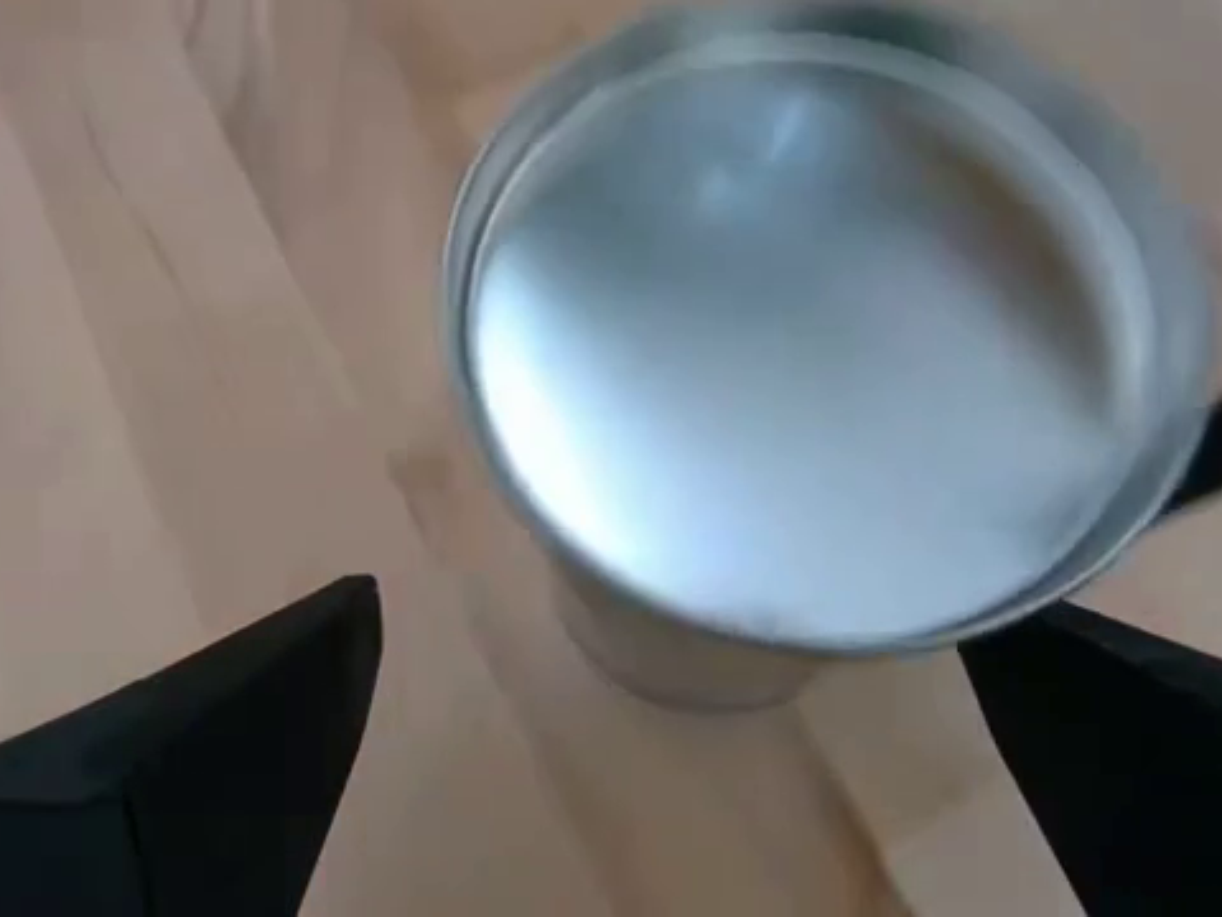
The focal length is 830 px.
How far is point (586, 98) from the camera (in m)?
0.083
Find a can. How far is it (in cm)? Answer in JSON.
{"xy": [828, 296], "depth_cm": 7.9}
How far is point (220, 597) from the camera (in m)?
0.161
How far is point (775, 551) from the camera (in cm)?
7.0
